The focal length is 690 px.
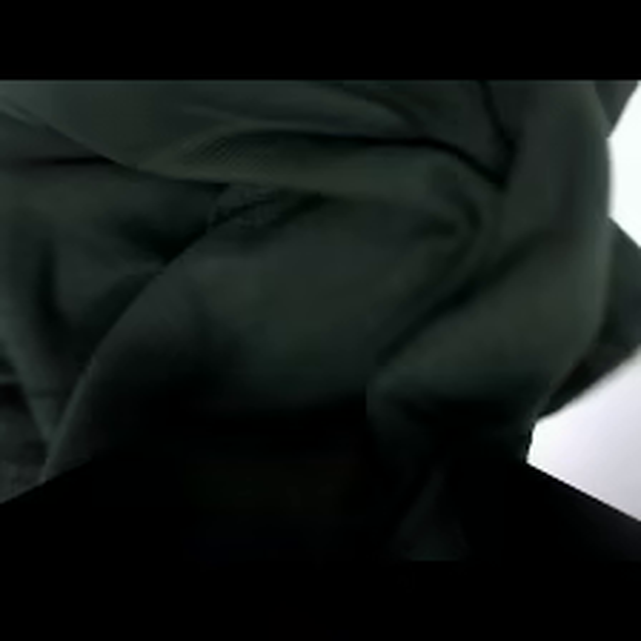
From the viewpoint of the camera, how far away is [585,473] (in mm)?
267

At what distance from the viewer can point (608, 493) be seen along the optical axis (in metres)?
0.271

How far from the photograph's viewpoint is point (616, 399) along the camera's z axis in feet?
0.842

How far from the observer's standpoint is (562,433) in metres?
0.259

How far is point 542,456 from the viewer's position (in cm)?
26.2

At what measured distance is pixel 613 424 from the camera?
0.854 feet

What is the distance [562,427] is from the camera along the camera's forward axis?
25.8 centimetres

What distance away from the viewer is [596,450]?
26.4 centimetres

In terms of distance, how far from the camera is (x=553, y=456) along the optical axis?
0.262 m
